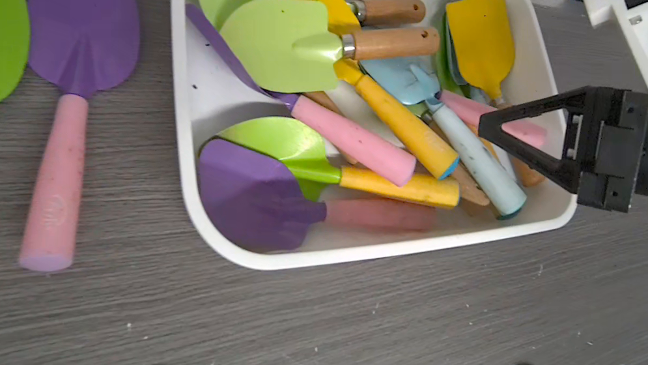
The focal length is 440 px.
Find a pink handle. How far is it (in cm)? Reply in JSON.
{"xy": [48, 246], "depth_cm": 23.4}
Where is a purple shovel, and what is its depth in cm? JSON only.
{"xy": [83, 6], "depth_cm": 30.5}
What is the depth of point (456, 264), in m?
0.407
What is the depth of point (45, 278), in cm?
26.0
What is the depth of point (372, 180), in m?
0.338
